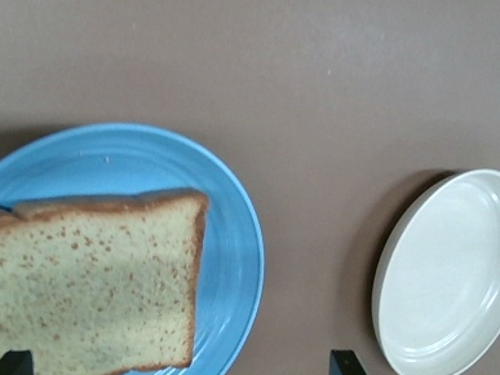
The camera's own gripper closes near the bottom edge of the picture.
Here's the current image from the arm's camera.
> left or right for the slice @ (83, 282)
Left for the slice @ (83, 282).
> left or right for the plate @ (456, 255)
Right for the plate @ (456, 255).
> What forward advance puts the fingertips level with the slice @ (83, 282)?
10.4 centimeters along the approach axis.
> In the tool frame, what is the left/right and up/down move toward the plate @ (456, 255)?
It's 23.3 centimeters to the right and 4.1 centimeters down in the gripper's frame.
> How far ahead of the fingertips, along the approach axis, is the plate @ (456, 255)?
29.5 centimeters.
